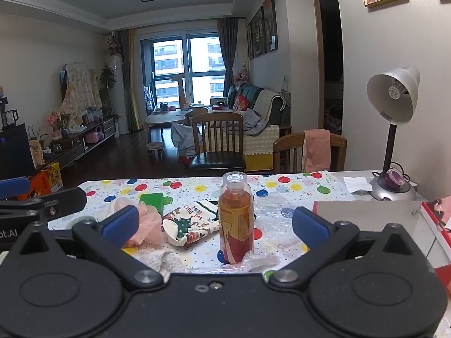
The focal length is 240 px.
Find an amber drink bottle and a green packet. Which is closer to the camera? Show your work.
Amber drink bottle: at (235, 216), depth: about 39.8 cm
Green packet: at (152, 199), depth: about 64.5 cm
Comparison: 39.8 < 64.5
Closer to the camera: amber drink bottle
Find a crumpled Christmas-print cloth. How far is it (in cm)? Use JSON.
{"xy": [194, 222], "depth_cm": 56.5}
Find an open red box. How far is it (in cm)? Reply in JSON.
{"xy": [364, 216], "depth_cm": 41.7}
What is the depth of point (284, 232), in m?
0.51
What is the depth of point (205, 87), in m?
4.94
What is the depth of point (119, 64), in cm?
439.1
